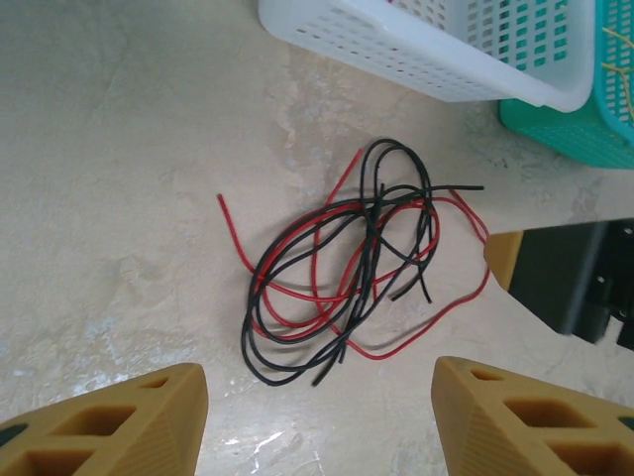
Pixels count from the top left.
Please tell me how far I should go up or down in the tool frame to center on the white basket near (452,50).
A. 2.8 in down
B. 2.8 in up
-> B
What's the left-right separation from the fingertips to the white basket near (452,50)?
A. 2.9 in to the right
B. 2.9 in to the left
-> A
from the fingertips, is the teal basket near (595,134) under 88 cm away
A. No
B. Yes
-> B
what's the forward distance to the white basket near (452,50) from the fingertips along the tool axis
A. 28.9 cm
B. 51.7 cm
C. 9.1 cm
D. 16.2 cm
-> D
